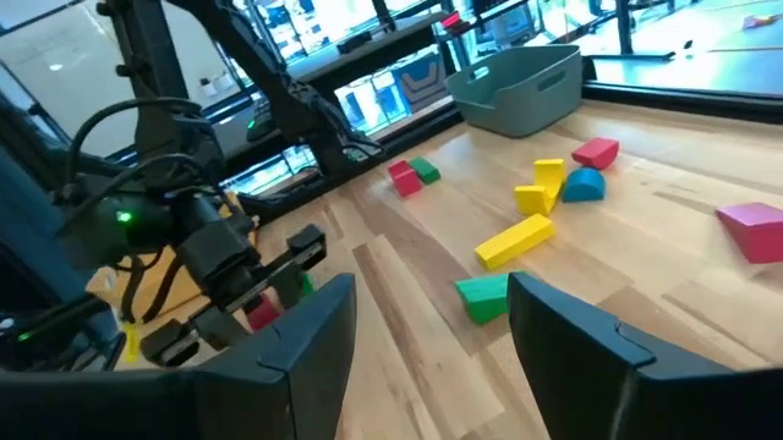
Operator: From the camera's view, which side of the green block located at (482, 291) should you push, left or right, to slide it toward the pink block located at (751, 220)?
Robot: left
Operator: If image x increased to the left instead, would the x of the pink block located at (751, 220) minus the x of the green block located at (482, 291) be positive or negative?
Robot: negative
